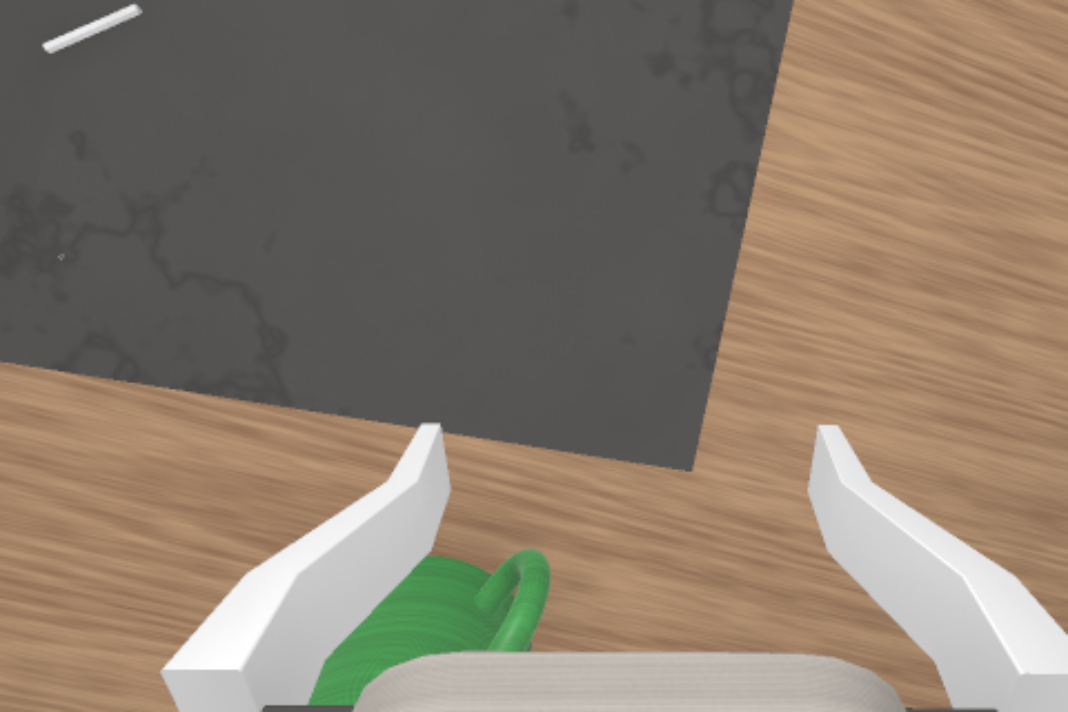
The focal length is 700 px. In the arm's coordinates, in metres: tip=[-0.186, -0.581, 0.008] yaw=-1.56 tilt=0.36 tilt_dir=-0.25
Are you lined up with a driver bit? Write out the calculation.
Driver bit: pixel (92, 27)
Going straight down, the gripper lands at: (603, 372)
Gap right in the image ≈ -0.173 m
Gap up in the image ≈ 0.123 m
Image right, in the arm's axes = (cos(yaw), sin(yaw)) = (cos(-1.56), sin(-1.56)) = (0.011, -1.000)
Image up, in the arm's axes = (-sin(yaw), cos(yaw)) = (1.000, 0.011)
Move = gap right × image right + gap up × image up = -0.173 × (0.011, -1.000) + 0.123 × (1.000, 0.011) = (0.121, 0.174) m
Target = tip + move = (-0.186, -0.581) + (0.121, 0.174) = (-0.065, -0.407) m
Distance to move = √(0.121² + 0.174²) = 0.212 m
Lined up (within 0.02 m)? 0.212 ≥ 0.02, so no
